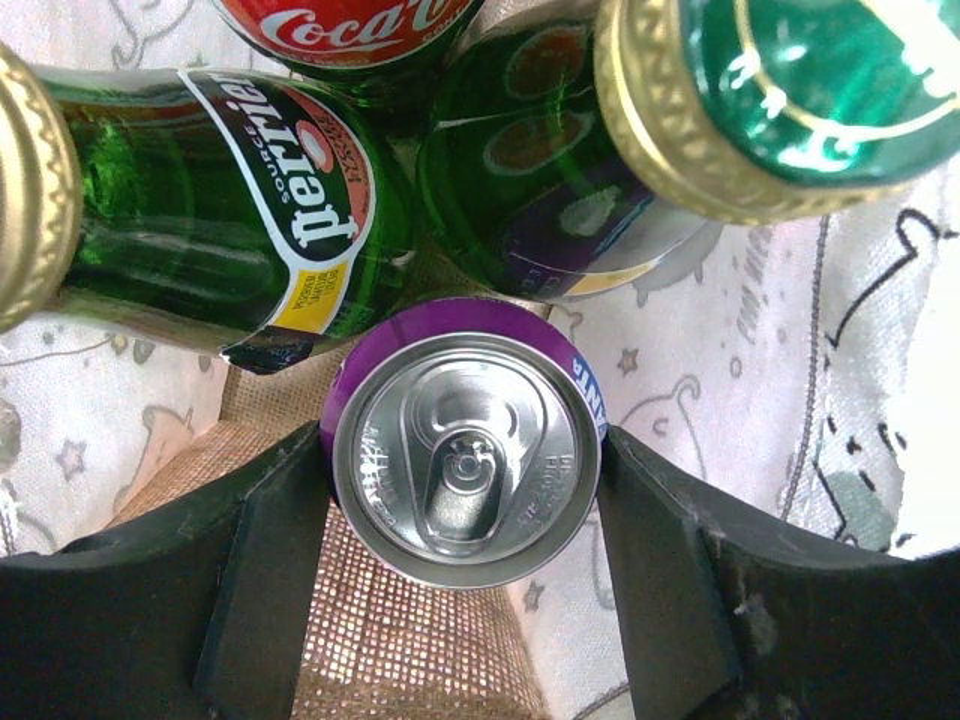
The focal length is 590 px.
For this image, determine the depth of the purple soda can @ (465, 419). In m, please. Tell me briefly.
The distance between the lens and the purple soda can @ (465, 419) is 0.113 m.
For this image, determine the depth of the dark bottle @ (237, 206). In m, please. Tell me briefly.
The distance between the lens and the dark bottle @ (237, 206) is 0.088 m.
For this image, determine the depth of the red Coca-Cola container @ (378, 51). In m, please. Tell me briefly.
The distance between the lens and the red Coca-Cola container @ (378, 51) is 0.095 m.
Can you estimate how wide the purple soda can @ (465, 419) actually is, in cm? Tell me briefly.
A gripper closing on the purple soda can @ (465, 419) needs an opening of about 5.4 cm.
